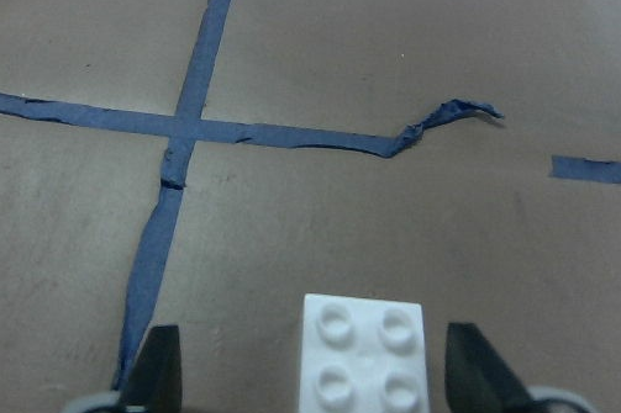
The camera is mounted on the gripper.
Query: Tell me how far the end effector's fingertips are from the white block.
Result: About 2.2 cm straight-line.
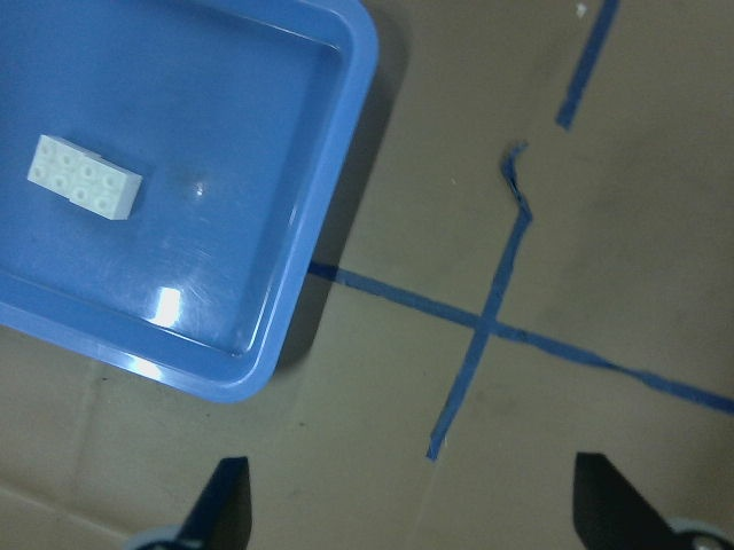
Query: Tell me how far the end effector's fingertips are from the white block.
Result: About 30.5 cm straight-line.
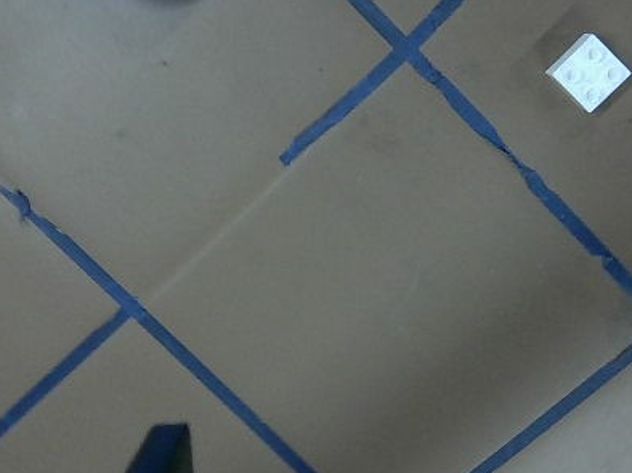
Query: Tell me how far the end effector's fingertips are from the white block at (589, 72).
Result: About 30.4 cm straight-line.
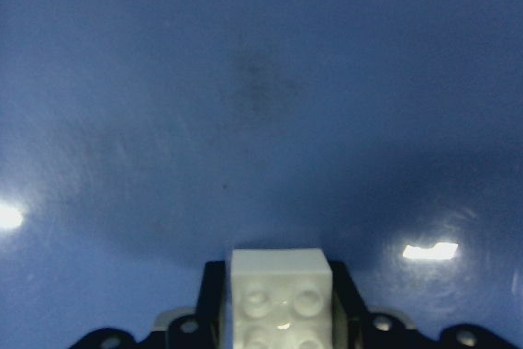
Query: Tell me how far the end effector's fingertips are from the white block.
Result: About 2.0 cm straight-line.
